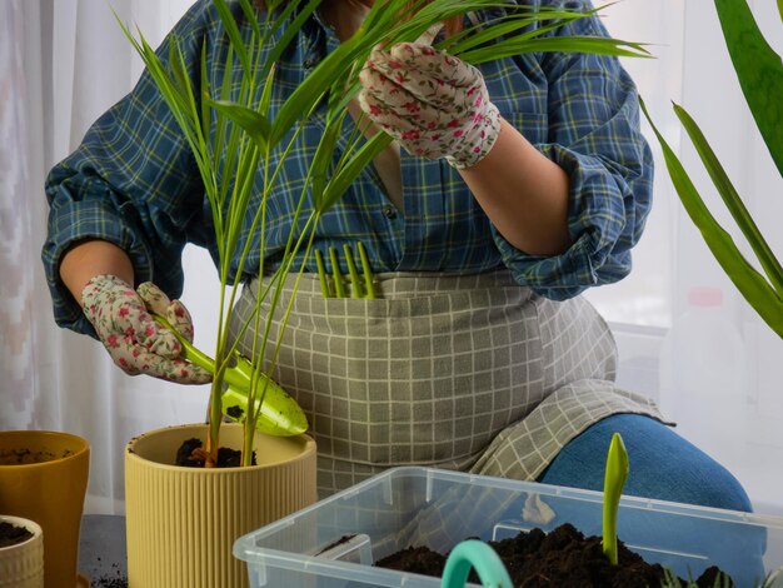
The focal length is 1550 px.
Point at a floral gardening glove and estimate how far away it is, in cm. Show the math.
Pixel: (430, 103)
Edges: (367, 61), (493, 144)
Span in the image = sqrt((493 - 367)^2 + (144 - 61)^2) = 151 px
Actual span ≈ 14.6 cm
Depth = focal length * actual span / span in the image = 1550 * 14.6 / 151 = 149.9 cm
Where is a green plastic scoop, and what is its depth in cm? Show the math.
Pixel: (239, 385)
Edges: (153, 315), (303, 432)
Span in the image = sqrt((303 - 153)^2 + (432 - 315)^2) = 190 px
Actual span ≈ 21.0 cm
Depth = focal length * actual span / span in the image = 1550 * 21.0 / 190 = 171.3 cm
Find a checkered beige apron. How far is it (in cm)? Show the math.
Pixel: (444, 375)
Edges: (242, 349), (651, 402)
Span in the image = sqrt((651 - 242)^2 + (402 - 349)^2) = 412 px
Actual span ≈ 51.5 cm
Depth = focal length * actual span / span in the image = 1550 * 51.5 / 412 = 193.8 cm
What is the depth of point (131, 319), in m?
1.770
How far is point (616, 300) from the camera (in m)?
2.649
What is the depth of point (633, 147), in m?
1.965
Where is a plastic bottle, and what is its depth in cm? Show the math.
Pixel: (706, 378)
Edges: (696, 288), (718, 461)
Span in the image = sqrt((718 - 696)^2 + (461 - 288)^2) = 174 px
Actual span ≈ 28.5 cm
Depth = focal length * actual span / span in the image = 1550 * 28.5 / 174 = 253.9 cm
